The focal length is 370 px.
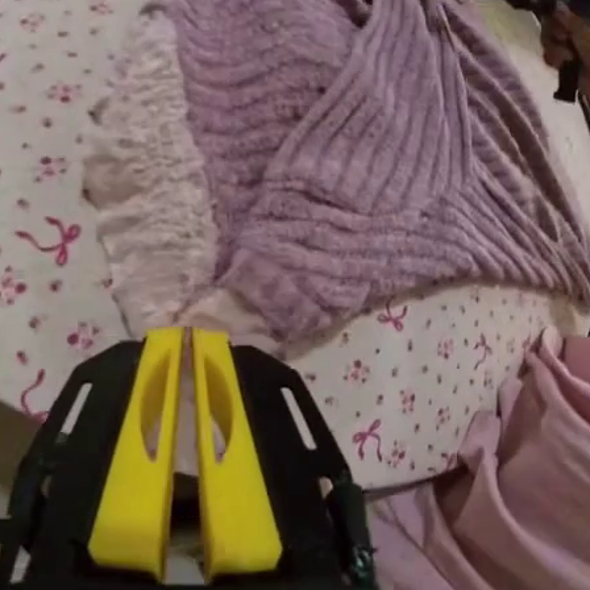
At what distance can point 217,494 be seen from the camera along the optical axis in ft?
0.220

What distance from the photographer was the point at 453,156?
0.326m

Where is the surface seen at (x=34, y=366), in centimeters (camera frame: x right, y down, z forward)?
(-13.0, 3.5, 15.4)

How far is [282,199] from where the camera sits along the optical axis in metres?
0.232

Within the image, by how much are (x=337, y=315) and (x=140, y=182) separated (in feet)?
0.473

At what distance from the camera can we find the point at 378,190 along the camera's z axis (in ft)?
0.879

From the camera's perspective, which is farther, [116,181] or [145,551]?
[116,181]

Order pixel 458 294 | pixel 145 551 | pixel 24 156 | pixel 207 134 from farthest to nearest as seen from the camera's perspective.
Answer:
1. pixel 458 294
2. pixel 207 134
3. pixel 24 156
4. pixel 145 551

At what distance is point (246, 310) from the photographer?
0.696 feet

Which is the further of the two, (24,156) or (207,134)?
(207,134)

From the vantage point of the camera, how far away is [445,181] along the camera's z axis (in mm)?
314

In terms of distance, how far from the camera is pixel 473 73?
37.9cm

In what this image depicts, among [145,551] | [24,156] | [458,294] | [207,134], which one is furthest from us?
[458,294]

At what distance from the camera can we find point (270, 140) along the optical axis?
0.233 metres

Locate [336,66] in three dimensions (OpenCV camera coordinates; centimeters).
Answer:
(4.0, -17.2, 26.1)

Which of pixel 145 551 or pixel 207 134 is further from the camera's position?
pixel 207 134

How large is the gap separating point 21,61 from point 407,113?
0.290 m

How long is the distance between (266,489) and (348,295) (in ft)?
0.586

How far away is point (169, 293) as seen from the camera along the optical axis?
19.4 centimetres

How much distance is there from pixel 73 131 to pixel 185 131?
2.62 inches

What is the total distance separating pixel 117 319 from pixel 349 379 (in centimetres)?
15.3

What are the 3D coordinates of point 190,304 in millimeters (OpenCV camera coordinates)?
(-57, 5, 198)

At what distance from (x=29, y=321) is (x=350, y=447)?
0.706 feet
